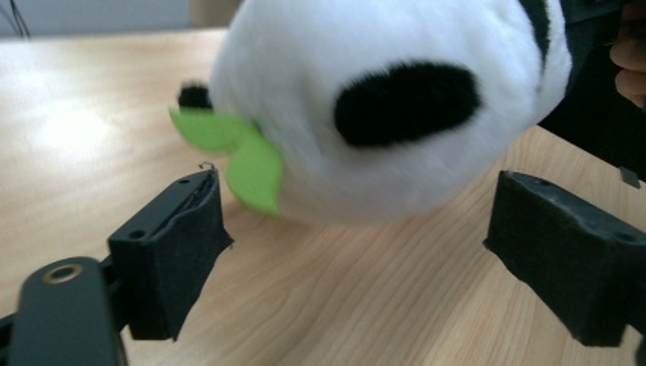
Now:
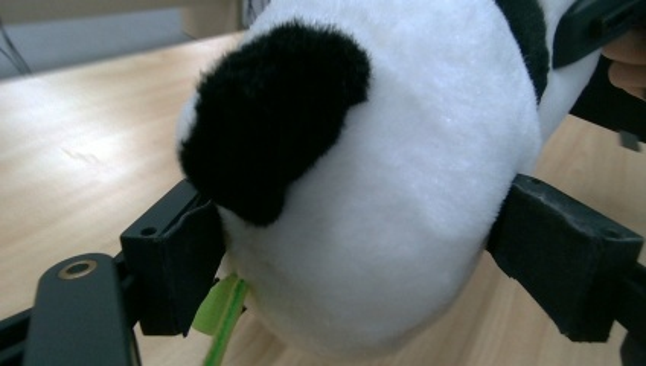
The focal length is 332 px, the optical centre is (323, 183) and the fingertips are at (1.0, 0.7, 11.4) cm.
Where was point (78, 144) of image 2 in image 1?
[111, 110]
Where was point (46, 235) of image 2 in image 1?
[75, 198]
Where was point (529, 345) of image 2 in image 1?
[551, 353]
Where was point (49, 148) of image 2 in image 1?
[81, 111]
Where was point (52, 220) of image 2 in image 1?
[84, 182]
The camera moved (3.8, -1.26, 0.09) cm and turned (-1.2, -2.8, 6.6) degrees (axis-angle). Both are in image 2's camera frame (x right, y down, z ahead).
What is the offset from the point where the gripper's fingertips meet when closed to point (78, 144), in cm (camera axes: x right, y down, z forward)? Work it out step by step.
In image 1: (111, 110)
Lens distortion: small
Corrected for the turn = (111, 110) rotated by (1.2, 2.8, -6.6) degrees = (125, 128)
Parallax in x = 125 − 78 = 47 px
Pixels from centre = 125 − 323 = -198 px
Depth = (focal length × move right − pixels from centre × move ahead) ÷ parallax = (332 × 3.8 − (-198) × 0.09) ÷ 47 = (1261.6 − (-17.82)) ÷ 47 = 1279.42 ÷ 47 = 27.2 cm
Right of the camera ≈ -20.3 cm
Down from the camera ≈ -3.2 cm
From the fingertips = (right, down, depth) − fingertips = (-20.3, -3.2, 27.2) − (1.0, 0.7, 11.4) = (-21.3, -3.9, 15.8) cm
Between the fingers? no
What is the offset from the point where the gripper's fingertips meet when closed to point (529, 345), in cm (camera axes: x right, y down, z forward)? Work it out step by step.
In image 1: (551, 353)
Lens distortion: small
Corrected for the turn = (551, 353) rotated by (1.2, 2.8, -6.6) degrees = (592, 322)
Parallax in x = 592 − 529 = 63 px
Pixels from centre = 592 − 323 = 269 px
Depth = (focal length × move right − pixels from centre × move ahead) ÷ parallax = (332 × 3.8 − 269 × 0.09) ÷ 63 = (1261.6 − 24.21) ÷ 63 = 1237.39 ÷ 63 = 19.6 cm
Right of the camera ≈ 12.3 cm
Down from the camera ≈ 9.7 cm
From the fingertips = (right, down, depth) − fingertips = (12.3, 9.7, 19.6) − (1.0, 0.7, 11.4) = (11.3, 9.0, 8.2) cm
Between the fingers? no
